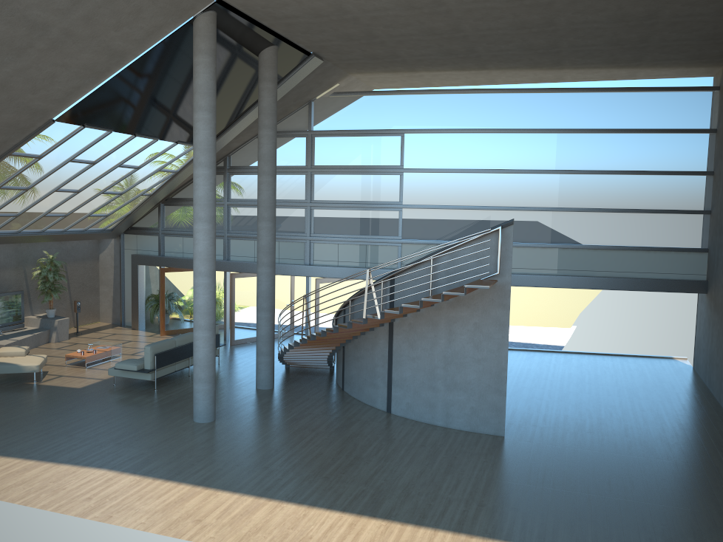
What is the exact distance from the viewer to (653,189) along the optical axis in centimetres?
1547

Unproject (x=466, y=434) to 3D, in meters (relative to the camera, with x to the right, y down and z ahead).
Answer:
(1.76, 2.76, 11.06)

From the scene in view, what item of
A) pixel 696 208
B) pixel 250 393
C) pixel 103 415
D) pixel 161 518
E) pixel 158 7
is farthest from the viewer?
pixel 696 208

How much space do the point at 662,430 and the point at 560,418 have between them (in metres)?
1.70

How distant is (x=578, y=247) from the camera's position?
1578 cm

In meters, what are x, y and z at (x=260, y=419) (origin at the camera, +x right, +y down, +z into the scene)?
(-1.79, 2.63, 11.61)

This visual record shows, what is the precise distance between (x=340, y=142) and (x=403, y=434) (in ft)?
27.8

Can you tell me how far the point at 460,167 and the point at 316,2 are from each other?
649 centimetres

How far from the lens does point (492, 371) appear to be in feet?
36.0

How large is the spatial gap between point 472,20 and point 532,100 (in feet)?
15.3

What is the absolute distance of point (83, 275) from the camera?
2010 centimetres

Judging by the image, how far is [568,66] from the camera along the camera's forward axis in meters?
15.0

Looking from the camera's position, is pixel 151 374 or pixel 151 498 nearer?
pixel 151 498

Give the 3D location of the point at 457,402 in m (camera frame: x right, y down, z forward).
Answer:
(1.65, 2.25, 11.25)

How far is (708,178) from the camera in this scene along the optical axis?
1527 centimetres

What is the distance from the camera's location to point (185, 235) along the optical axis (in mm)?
18807

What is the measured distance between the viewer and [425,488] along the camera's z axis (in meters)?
8.86

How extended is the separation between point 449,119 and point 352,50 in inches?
130

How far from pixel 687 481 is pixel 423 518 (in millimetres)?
4091

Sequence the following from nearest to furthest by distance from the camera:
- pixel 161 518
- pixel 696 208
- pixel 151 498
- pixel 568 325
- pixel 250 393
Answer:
pixel 161 518
pixel 151 498
pixel 250 393
pixel 696 208
pixel 568 325

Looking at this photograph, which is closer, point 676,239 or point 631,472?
point 631,472

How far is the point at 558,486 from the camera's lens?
29.7ft

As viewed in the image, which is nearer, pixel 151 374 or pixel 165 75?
pixel 165 75
